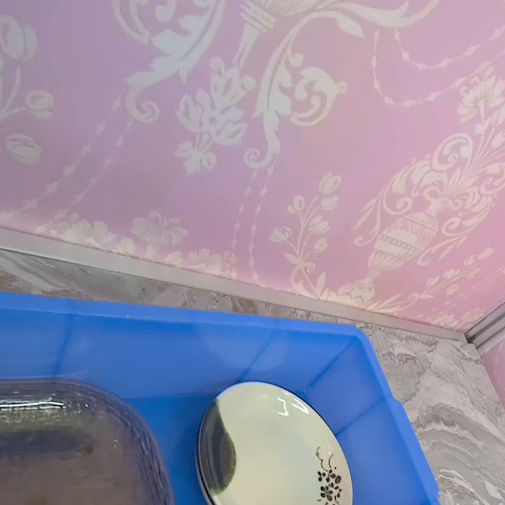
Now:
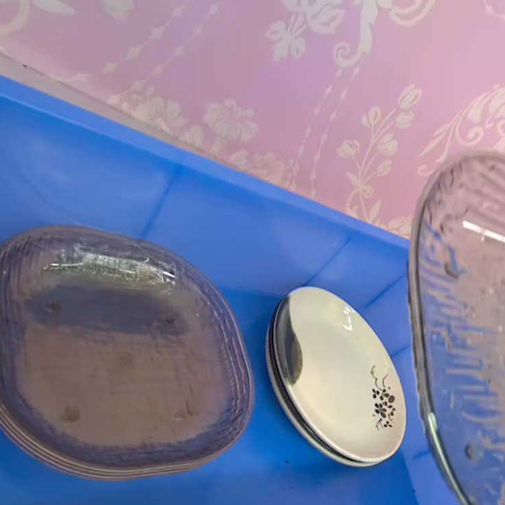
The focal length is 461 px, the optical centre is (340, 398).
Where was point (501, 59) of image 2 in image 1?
[412, 138]
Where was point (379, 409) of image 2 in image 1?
[324, 492]
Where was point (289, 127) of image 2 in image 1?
[217, 225]
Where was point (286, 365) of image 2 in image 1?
[214, 473]
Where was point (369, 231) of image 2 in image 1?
[293, 326]
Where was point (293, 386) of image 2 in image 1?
[221, 494]
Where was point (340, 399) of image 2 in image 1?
[279, 492]
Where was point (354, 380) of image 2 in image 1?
[296, 466]
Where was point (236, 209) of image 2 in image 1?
[143, 337]
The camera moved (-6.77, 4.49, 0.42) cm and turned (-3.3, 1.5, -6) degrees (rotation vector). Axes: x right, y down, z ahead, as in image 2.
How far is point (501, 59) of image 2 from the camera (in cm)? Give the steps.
Same point in image 1: (412, 138)
Lens distortion: small, but non-square pixels can throw off triangulation
Estimated depth ~ 43.6 cm
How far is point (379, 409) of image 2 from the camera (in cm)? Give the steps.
Same point in image 1: (324, 492)
Lens distortion: small, but non-square pixels can throw off triangulation
Estimated depth ~ 41.8 cm
